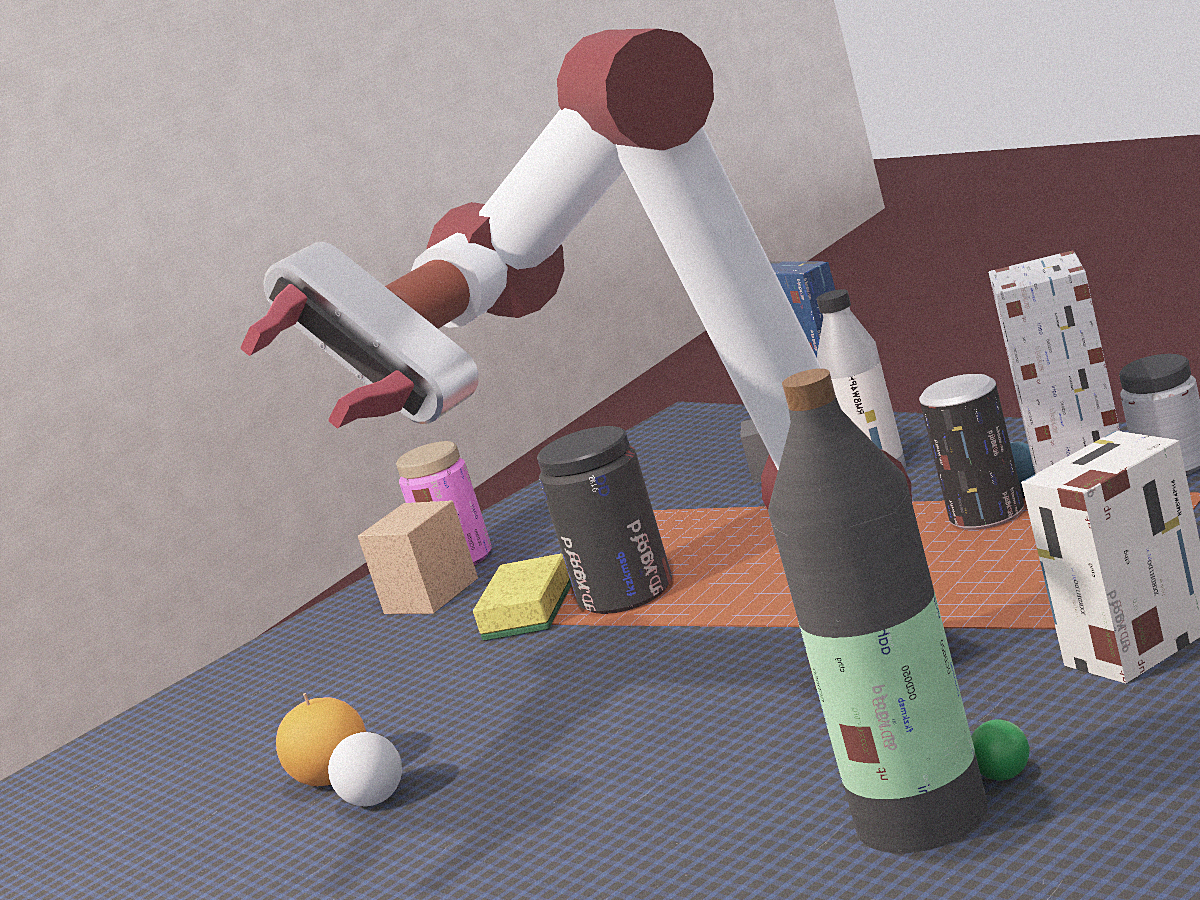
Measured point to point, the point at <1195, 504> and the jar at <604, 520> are 0.5 m apart.
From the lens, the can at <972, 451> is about 1.7 m away.
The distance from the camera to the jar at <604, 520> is 1.8 m.
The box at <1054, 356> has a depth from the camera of 1.7 m.
